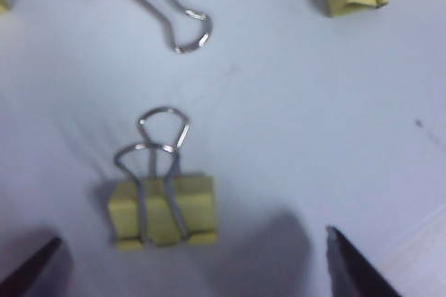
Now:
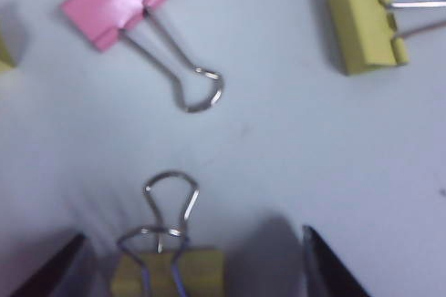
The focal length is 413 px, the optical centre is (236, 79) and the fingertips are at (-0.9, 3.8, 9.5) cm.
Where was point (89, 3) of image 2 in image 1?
out of view
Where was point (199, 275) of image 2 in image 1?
[190, 194]
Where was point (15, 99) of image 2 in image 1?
[10, 39]
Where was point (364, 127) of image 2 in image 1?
[345, 64]
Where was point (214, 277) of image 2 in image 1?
[204, 197]
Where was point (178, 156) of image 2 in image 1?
[169, 93]
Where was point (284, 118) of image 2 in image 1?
[269, 58]
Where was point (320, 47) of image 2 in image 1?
out of view
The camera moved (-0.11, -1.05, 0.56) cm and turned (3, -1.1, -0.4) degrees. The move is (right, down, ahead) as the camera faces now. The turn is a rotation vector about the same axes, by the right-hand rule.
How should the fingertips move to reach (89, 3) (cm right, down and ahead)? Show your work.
In image 1: out of view, so can't triangulate
Depth ≈ 10.9 cm
Right of the camera = (x - centre x) · depth / focal length = (89 - 236) · 10.9 / 413 = -3.9 cm
Down from the camera = (y - centre y) · depth / focal length = (3 - 79) · 10.9 / 413 = -2.0 cm
Offset = (right, down, depth) - fingertips = (-3.9, -2.0, 10.9) - (-0.9, 3.8, 9.5) = (-3.0, -5.8, 1.4) cm
Is that point where the fingertips would close? no
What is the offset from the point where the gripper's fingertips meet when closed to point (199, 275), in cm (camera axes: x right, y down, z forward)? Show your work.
In image 1: (190, 194)
Lens distortion: small
Corrected for the turn = (190, 194) rotated by (-3, 1.1, 0.4) degrees = (196, 217)
Parallax in y = 217 - 275 = -58 px
Pixels from centre = 217 - 79 = 138 px
Depth = (focal length · move down - pixels from centre · move ahead) / parallax = (413 · (-1.05) - 138 · 0.56) / (-58) = (-433.65 - 77.28) / (-58) = -510.93 / (-58) = 8.8 cm
Right of the camera = (x - centre x) · depth / focal length = (199 - 236) · 8.8 / 413 = -0.8 cm
Down from the camera = (y - centre y) · depth / focal length = (275 - 79) · 8.8 / 413 = 4.2 cm
Offset = (right, down, depth) - fingertips = (-0.8, 4.2, 8.8) - (-0.9, 3.8, 9.5) = (0.1, 0.4, -0.7) cm
Is that point where the fingertips would close? yes
